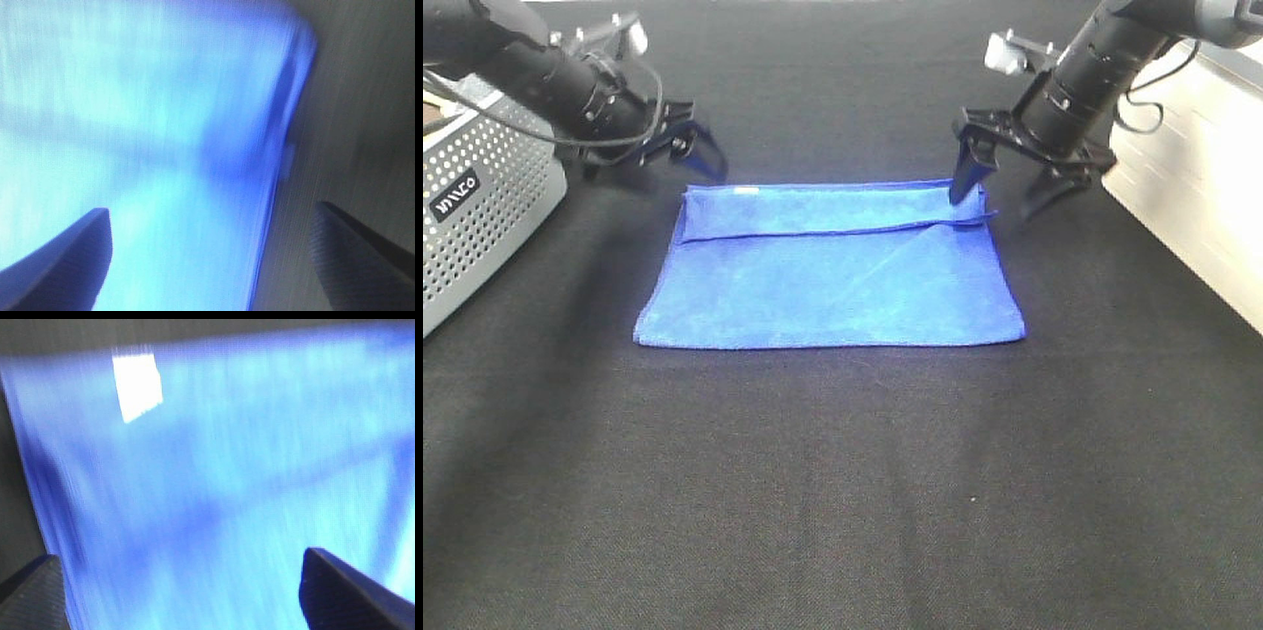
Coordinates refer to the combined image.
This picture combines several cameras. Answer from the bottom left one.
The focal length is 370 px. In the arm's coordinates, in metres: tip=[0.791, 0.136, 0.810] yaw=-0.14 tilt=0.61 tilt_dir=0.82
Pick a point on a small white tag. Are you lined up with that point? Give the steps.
Small white tag: at (137, 388)
Spot straight below the gripper: (119, 557)
Offset right in the image ≈ 0.008 m
Offset up in the image ≈ 0.094 m
Image right, in the arm's axes = (cos(yaw), sin(yaw)) = (cos(-0.14), sin(-0.14)) = (0.990, -0.140)
Image up, in the arm's axes = (-sin(yaw), cos(yaw)) = (0.140, 0.990)
Move = offset right × image right + offset up × image up = 0.008 × (0.990, -0.140) + 0.094 × (0.140, 0.990) = (0.021, 0.092) m
New position = tip + move = (0.791, 0.136) + (0.021, 0.092) = (0.812, 0.228) m
Distance to move = √(0.021² + 0.092²) = 0.094 m
Lined up (within 0.02 m)? 0.094 ≥ 0.02, so no
